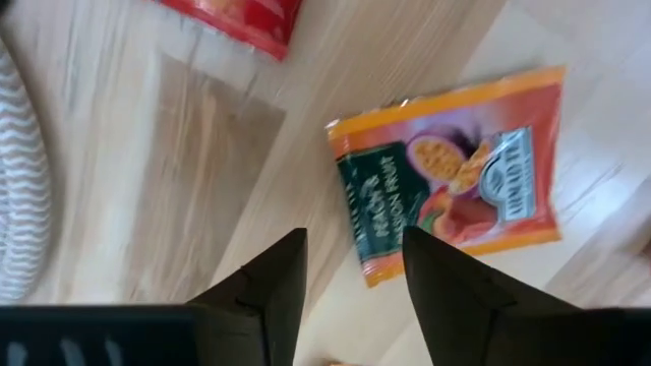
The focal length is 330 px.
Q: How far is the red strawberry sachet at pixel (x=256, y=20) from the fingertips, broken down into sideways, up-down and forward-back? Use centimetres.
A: Left 3.0cm, then up 6.7cm, then forward 0.4cm
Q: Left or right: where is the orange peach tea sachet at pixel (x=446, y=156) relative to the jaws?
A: Right
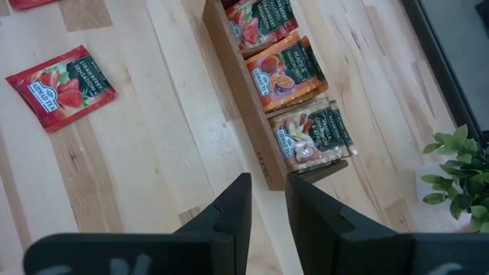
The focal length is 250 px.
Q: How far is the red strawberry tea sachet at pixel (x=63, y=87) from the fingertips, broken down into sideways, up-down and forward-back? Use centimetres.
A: Left 19.5cm, then up 1.7cm, then forward 15.5cm
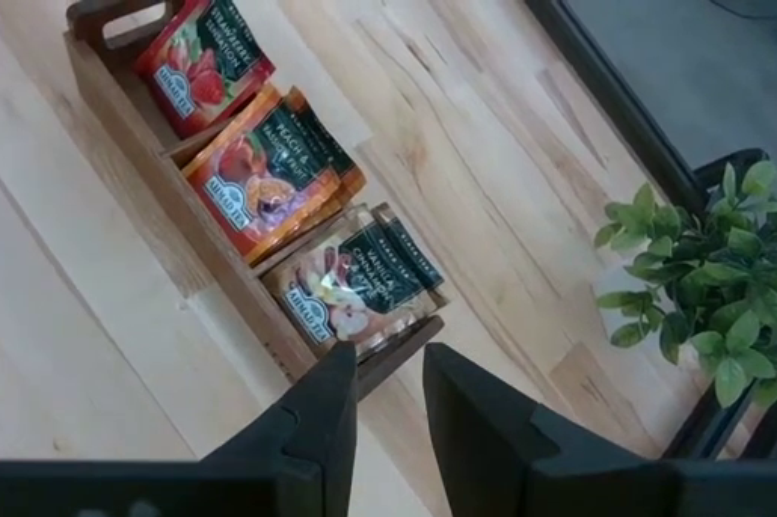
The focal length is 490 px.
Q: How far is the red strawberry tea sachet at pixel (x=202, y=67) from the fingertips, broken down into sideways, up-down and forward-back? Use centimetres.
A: Left 9.2cm, then up 6.8cm, then forward 20.5cm
